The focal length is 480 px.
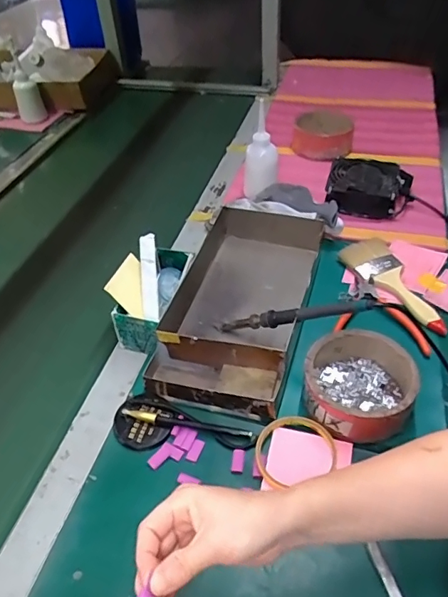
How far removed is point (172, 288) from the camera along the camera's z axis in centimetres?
67.2

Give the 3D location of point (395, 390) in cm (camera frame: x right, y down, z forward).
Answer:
(20.4, 10.9, 57.4)

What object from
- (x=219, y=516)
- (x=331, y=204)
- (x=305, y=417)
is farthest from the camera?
(x=331, y=204)

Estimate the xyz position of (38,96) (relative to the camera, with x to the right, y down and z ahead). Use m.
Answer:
(-0.433, -0.472, 1.131)

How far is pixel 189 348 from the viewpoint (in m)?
0.579

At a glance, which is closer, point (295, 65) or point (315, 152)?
point (315, 152)

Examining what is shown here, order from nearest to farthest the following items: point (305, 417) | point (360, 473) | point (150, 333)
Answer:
point (360, 473)
point (305, 417)
point (150, 333)

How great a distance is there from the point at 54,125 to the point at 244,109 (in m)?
0.465

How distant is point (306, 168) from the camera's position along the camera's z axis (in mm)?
965

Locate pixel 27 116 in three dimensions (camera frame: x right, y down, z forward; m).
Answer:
(-0.472, -0.437, 1.162)

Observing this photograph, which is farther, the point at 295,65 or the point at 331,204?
the point at 295,65

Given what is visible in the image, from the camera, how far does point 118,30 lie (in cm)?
127.4

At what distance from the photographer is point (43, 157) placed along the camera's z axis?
111.3 cm

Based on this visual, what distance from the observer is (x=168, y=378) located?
600 mm

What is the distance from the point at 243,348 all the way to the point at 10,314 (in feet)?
1.255

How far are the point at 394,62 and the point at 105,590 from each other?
151.0 cm

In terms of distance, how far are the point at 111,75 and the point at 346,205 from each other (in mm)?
789

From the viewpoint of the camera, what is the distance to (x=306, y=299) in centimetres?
62.4

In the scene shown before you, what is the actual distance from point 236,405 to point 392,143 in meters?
0.762

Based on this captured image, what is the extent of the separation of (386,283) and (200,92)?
80.9cm

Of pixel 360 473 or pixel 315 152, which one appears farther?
pixel 315 152

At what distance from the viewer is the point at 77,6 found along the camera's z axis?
124.5 cm

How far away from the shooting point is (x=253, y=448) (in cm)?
53.1
